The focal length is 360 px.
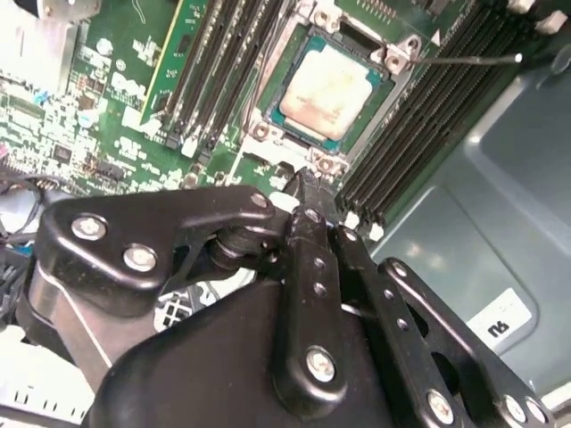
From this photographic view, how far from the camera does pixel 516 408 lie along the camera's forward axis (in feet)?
0.262

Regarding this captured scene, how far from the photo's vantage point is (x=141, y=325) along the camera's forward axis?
67 millimetres

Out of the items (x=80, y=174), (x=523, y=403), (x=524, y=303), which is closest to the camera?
(x=523, y=403)

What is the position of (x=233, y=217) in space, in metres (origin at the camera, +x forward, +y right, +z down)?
(0.100, -0.014, 0.001)

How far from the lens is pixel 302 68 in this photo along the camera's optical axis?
0.193 metres

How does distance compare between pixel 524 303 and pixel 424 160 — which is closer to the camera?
pixel 524 303

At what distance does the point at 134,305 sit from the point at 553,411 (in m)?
0.141

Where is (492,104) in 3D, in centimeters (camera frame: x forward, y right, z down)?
(21.2, 12.7, -6.5)

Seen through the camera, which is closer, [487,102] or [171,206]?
[171,206]

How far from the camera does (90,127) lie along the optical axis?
0.220 m

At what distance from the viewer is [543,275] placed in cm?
14.4

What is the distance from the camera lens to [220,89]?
8.08 inches

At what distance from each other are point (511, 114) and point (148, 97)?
0.200 m

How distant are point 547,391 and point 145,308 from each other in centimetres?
13.3

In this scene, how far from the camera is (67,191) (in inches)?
9.67

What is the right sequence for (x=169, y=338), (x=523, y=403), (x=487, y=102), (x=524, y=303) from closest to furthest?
(x=169, y=338)
(x=523, y=403)
(x=524, y=303)
(x=487, y=102)

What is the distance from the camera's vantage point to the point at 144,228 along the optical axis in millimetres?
77

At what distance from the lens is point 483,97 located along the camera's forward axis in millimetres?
209

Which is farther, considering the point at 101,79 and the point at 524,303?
the point at 101,79

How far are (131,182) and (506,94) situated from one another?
0.797ft

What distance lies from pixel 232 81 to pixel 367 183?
0.352ft

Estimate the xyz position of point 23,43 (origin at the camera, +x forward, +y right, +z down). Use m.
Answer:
(0.185, -0.137, -0.089)

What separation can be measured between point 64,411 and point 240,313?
258 millimetres
